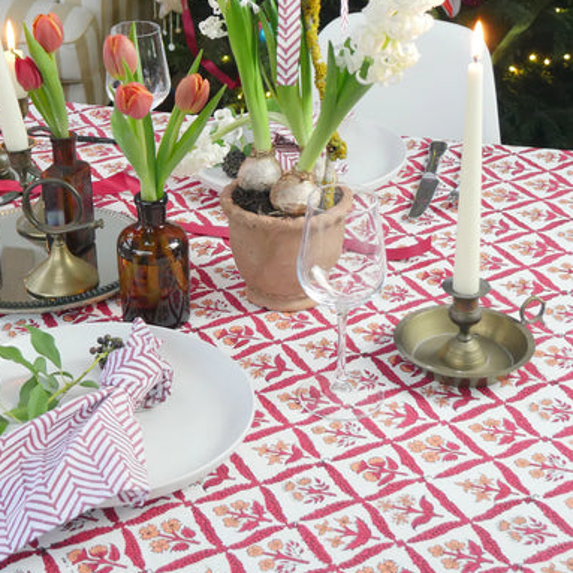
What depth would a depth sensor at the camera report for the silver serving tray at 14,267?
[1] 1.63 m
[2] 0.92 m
1

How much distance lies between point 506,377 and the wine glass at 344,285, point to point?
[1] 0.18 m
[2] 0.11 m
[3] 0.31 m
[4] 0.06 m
1

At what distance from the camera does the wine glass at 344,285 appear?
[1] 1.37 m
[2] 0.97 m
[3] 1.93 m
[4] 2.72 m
1

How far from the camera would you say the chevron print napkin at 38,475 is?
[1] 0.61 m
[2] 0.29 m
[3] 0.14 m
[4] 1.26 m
4

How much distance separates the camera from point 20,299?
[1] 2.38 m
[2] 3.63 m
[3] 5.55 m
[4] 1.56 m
4

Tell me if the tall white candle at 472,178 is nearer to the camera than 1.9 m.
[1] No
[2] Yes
2

